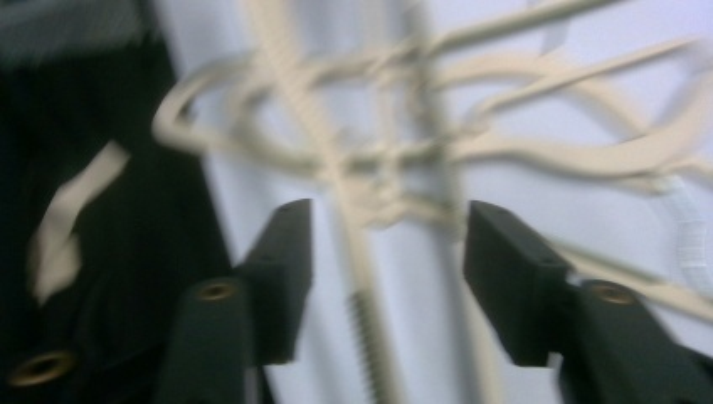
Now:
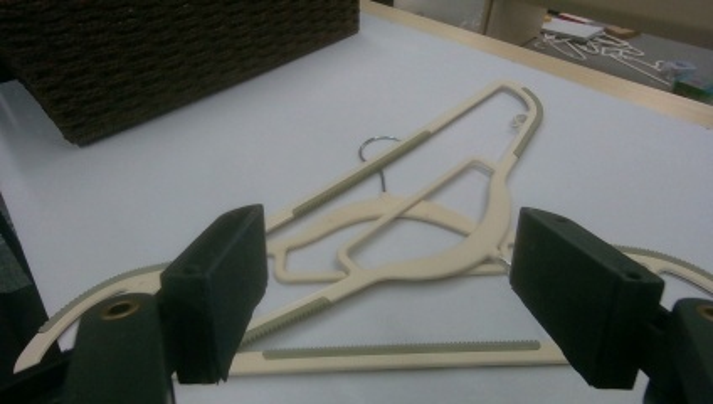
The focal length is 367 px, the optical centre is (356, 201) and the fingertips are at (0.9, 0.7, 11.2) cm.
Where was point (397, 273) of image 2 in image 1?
[533, 152]
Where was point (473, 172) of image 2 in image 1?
[678, 59]
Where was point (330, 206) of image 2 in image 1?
[484, 46]
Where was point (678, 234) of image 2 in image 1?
out of view
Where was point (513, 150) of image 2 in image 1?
out of view
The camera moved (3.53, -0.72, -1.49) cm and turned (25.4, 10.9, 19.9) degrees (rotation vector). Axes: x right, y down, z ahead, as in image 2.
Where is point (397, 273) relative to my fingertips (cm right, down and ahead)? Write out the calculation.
Match in image 1: (533, 152)
Lens distortion: small
Without the rotation = (533, 152) rotated by (-25.4, -10.9, -19.9) degrees = (457, 270)
Disparity in x = 457 − 397 = 60 px
Pixels from centre = 457 − 356 = 101 px
Depth = (focal length × move right − pixels from centre × move ahead) ÷ disparity = (367 × 3.53 − 101 × (-1.49)) ÷ 60 = (1295.51 − (-150.49)) ÷ 60 = 1446 ÷ 60 = 24.1 cm
Right of the camera = (x − centre x) × depth ÷ focal length = (397 − 356) × 24.1 ÷ 367 = 2.7 cm
Down from the camera = (y − centre y) × depth ÷ focal length = (273 − 201) × 24.1 ÷ 367 = 4.7 cm
Offset = (right, down, depth) − fingertips = (2.7, 4.7, 24.1) − (0.9, 0.7, 11.2) = (1.8, 4.0, 12.9) cm
Between the fingers? no
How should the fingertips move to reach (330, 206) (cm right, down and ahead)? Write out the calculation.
Match in image 1: (484, 46)
Lens distortion: small
Without the rotation = (484, 46) rotated by (-25.4, -10.9, -19.9) degrees = (376, 199)
Disparity in x = 376 − 330 = 46 px
Pixels from centre = 376 − 356 = 20 px
Depth = (focal length × move right − pixels from centre × move ahead) ÷ disparity = (367 × 3.53 − 20 × (-1.49)) ÷ 46 = (1295.51 − (-29.8)) ÷ 46 = 1325.31 ÷ 46 = 28.8 cm
Right of the camera = (x − centre x) × depth ÷ focal length = (330 − 356) × 28.8 ÷ 367 = -2.0 cm
Down from the camera = (y − centre y) × depth ÷ focal length = (206 − 201) × 28.8 ÷ 367 = 0.4 cm
Offset = (right, down, depth) − fingertips = (-2.0, 0.4, 28.8) − (0.9, 0.7, 11.2) = (-2.9, -0.3, 17.6) cm
Between the fingers? no
